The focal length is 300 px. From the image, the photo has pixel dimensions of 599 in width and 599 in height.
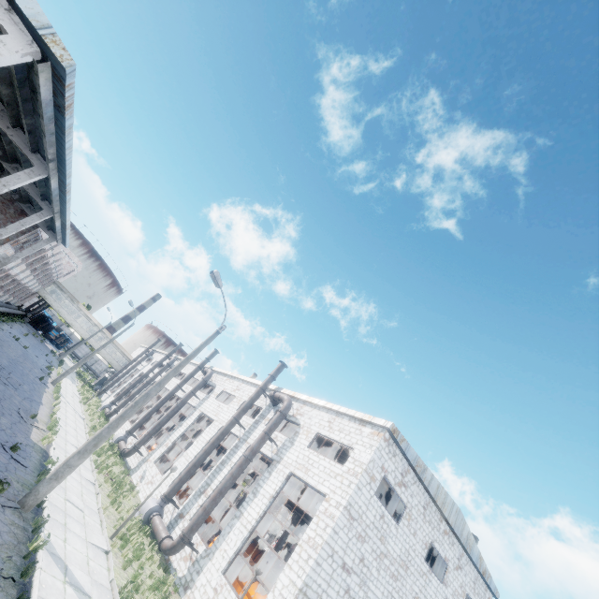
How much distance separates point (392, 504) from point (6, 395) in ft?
85.3

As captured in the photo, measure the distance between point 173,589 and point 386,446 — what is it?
11.6m

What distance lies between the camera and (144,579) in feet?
40.4

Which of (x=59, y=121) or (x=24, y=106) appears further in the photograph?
(x=24, y=106)

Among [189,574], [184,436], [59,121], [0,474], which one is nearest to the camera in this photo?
[59,121]

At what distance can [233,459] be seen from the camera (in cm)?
1952

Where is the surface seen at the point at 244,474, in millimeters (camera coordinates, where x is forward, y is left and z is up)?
(43812, 8009, -25534)

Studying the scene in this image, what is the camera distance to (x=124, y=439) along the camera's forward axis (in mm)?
28406

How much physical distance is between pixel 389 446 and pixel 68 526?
45.4 ft

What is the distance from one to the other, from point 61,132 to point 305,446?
17483mm

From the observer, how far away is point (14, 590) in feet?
22.9

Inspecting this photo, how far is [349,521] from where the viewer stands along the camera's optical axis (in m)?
13.3

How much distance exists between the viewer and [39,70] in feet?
22.9

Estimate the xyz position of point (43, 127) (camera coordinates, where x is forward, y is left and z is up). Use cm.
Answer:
(911, 779, 522)

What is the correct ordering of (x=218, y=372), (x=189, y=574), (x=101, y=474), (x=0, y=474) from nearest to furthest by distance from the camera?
(x=0, y=474)
(x=189, y=574)
(x=101, y=474)
(x=218, y=372)

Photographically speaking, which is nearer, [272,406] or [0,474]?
[0,474]

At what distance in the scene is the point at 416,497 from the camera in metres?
16.5

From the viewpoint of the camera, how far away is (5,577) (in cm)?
702

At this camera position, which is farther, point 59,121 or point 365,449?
point 365,449

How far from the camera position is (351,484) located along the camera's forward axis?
1382 cm

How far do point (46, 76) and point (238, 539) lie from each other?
18.9 metres

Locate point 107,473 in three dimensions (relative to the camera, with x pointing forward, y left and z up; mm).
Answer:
(19688, 12643, -11413)

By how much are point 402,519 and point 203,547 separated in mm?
10364
